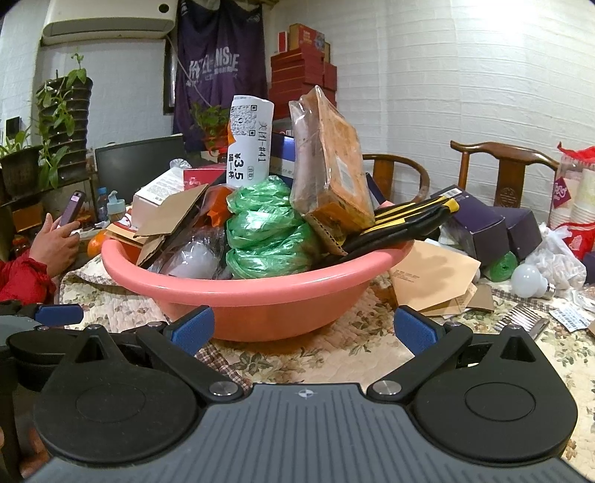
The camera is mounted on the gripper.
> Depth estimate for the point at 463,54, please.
Approximately 97.5 cm
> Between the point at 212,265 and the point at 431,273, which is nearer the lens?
The point at 212,265
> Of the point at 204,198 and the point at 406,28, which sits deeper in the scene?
The point at 406,28
